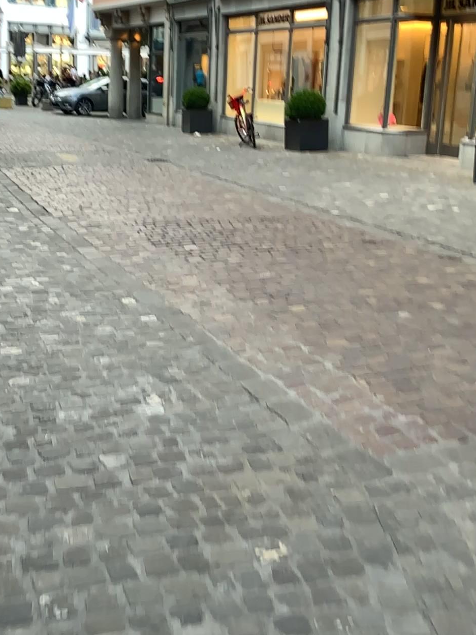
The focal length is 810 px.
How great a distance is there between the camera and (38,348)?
12.8ft

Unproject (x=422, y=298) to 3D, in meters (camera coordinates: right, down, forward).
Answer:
(1.10, -0.11, 4.88)

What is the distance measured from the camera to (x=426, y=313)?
181 inches

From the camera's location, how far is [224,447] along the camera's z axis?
2.98 meters

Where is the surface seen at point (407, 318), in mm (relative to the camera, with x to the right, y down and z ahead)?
(936, 0, 4532)

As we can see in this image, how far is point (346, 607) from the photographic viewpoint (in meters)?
2.11

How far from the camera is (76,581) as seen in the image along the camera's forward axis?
83.7 inches

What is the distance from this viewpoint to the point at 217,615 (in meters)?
2.03

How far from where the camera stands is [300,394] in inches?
138

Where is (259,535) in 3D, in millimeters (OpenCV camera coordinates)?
(60, 626, 2404)

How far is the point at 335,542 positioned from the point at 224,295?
8.82ft

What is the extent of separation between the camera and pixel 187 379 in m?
3.65

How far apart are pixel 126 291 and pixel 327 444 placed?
2234mm

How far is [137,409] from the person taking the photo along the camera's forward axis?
10.8ft
